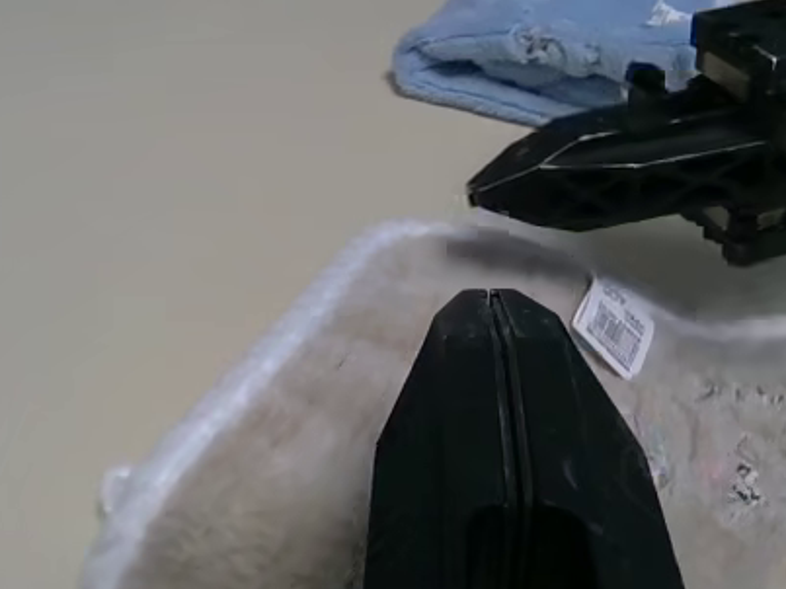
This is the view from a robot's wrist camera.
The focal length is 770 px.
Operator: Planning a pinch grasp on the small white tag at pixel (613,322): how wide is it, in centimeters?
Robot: 2.8 cm
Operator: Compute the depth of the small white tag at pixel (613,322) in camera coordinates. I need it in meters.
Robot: 0.262 m
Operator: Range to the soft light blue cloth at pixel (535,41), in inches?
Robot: 14.6 in
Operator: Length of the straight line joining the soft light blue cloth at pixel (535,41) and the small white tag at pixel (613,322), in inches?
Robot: 6.5 in
